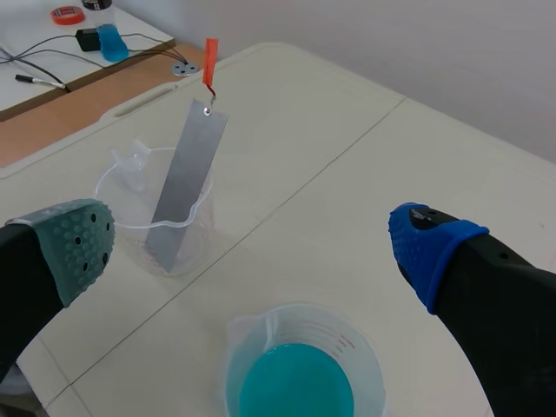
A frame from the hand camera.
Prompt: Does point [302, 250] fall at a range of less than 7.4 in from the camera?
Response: No

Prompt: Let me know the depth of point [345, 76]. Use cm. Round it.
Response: 54 cm

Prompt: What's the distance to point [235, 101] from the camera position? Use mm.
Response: 489 mm

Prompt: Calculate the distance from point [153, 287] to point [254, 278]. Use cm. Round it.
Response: 9 cm

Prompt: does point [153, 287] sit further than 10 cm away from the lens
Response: Yes

